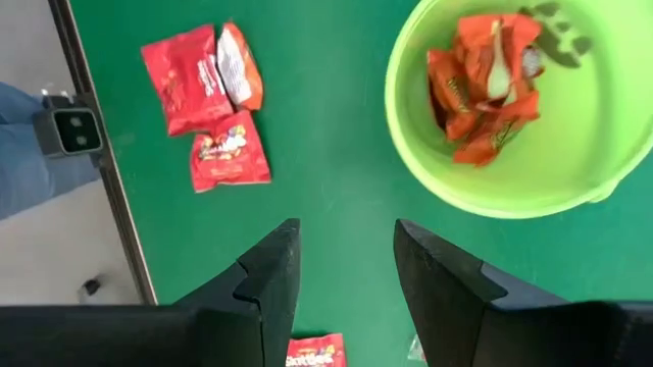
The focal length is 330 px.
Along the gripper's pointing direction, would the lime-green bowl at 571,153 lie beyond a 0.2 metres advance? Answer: No
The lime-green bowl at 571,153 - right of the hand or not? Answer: Yes
